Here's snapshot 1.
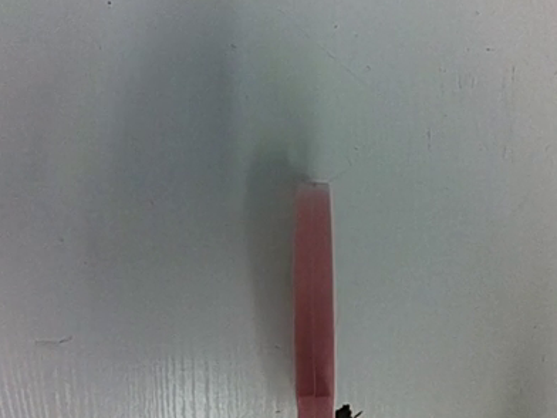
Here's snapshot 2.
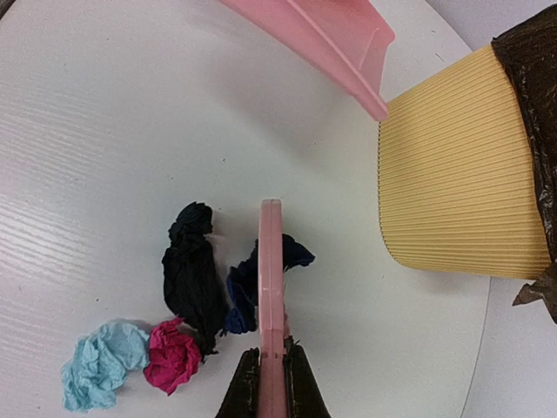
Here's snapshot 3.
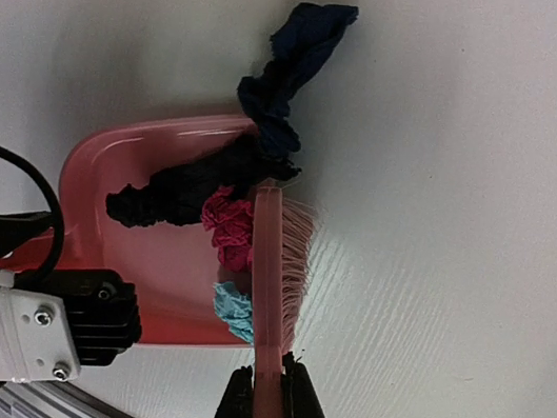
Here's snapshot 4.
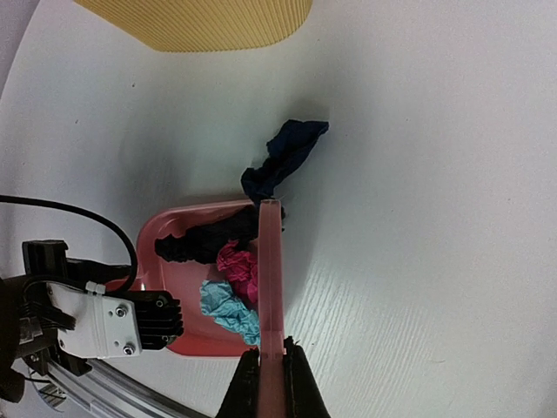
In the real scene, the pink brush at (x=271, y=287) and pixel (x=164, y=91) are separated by 25 centimetres, point to point.
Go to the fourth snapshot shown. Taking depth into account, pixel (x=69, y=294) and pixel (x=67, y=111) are 27 centimetres apart.
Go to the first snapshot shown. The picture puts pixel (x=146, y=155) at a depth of 22 centimetres.
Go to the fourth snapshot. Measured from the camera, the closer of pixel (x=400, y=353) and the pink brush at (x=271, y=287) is the pink brush at (x=271, y=287).
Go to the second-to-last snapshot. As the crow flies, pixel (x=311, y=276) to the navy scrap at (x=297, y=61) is 13 centimetres.
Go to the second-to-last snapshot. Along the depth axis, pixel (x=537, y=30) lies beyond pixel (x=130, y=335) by 5 centimetres.
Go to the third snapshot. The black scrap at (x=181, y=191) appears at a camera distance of 20 centimetres.
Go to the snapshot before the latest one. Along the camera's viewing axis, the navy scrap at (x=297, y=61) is 18 centimetres out.
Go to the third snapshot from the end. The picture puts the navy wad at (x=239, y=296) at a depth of 20 centimetres.
